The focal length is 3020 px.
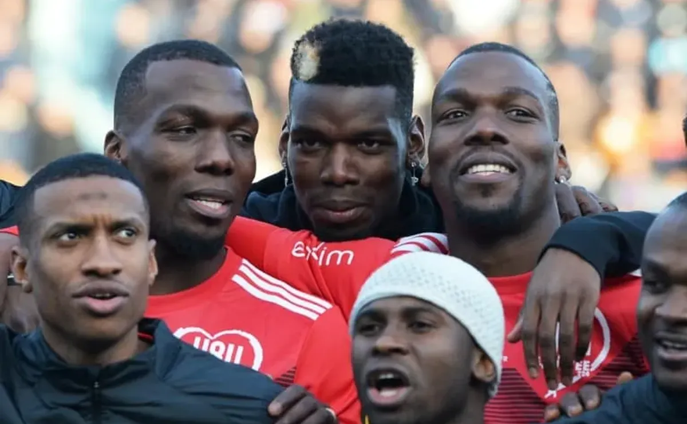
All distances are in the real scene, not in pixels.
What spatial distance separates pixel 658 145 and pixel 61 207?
1055 centimetres

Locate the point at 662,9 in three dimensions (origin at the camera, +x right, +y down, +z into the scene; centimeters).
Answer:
(182, -116, 1727)

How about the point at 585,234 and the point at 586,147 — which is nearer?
the point at 585,234

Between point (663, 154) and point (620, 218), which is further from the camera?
point (663, 154)

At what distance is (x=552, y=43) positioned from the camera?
55.4 feet

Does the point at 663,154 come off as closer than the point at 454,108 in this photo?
No

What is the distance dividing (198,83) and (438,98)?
0.67m

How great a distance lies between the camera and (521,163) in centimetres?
784

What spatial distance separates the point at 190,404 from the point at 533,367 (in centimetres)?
83

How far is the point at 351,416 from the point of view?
711 cm

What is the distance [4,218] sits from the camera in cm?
854

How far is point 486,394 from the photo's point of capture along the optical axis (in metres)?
6.70

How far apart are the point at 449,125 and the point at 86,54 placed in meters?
8.19

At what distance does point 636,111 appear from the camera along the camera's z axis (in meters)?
17.1

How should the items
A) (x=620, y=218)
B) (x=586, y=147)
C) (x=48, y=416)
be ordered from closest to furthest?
(x=48, y=416)
(x=620, y=218)
(x=586, y=147)

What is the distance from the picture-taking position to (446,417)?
648cm

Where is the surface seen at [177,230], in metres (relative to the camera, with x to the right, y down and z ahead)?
(-0.43, 0.05, 7.80)

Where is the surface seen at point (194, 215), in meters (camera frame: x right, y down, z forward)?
(-0.38, 0.01, 7.77)

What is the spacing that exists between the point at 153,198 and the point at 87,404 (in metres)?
1.53

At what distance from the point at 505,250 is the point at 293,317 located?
2.48 ft

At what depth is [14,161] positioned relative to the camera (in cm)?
1602

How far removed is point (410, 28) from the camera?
16.5 metres

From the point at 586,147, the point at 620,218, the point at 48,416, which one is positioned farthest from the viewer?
the point at 586,147
